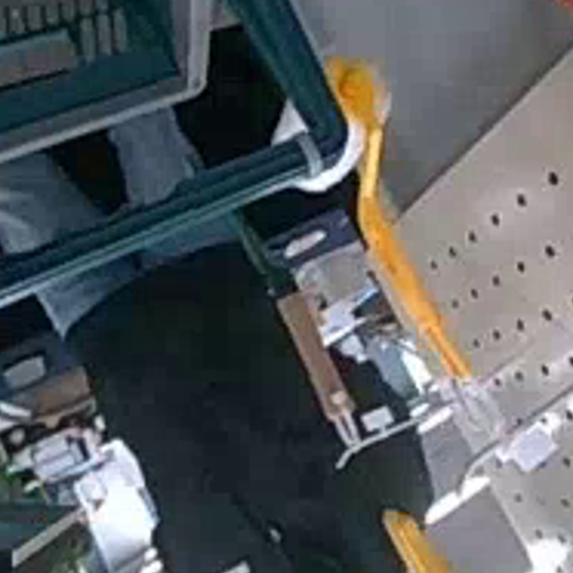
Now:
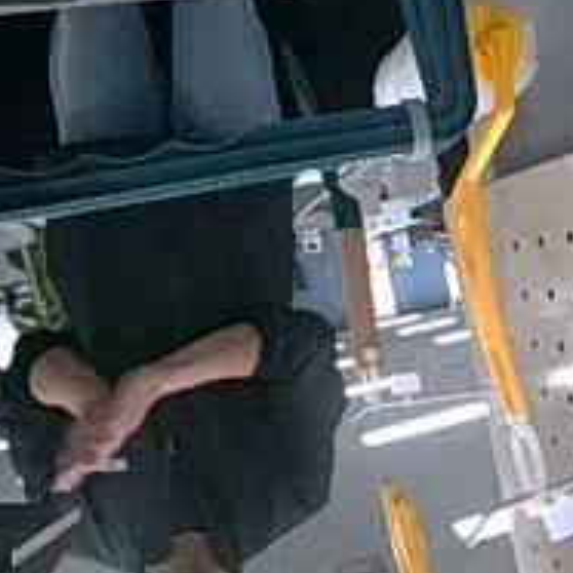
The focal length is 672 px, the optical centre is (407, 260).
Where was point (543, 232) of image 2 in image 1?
[451, 243]
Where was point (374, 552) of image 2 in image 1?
out of view
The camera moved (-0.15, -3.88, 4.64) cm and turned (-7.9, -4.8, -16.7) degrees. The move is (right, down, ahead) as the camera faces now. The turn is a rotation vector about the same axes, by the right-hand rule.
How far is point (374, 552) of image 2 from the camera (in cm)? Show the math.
In image 1: out of view, so can't triangulate
Estimated depth ≈ 338.0 cm
